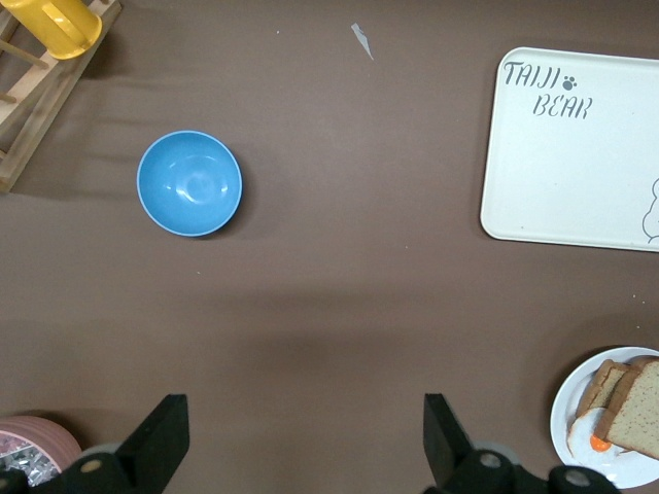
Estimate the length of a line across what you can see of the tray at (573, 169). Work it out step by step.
Real span ~ 26.6 cm
Opposite edges: (568, 244), (583, 53)
Span in pixels = sqrt((583 - 568)**2 + (244 - 53)**2) = 192 px
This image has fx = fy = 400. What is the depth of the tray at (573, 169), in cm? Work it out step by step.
Depth = focal length * real span / span in pixels = 400 * 26.6 / 192 = 55.4 cm
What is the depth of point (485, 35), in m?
0.544
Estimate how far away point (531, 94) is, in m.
0.554
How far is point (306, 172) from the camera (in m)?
0.560
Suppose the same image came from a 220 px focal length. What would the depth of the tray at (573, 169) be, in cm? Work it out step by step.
Depth = focal length * real span / span in pixels = 220 * 26.6 / 192 = 30.5 cm
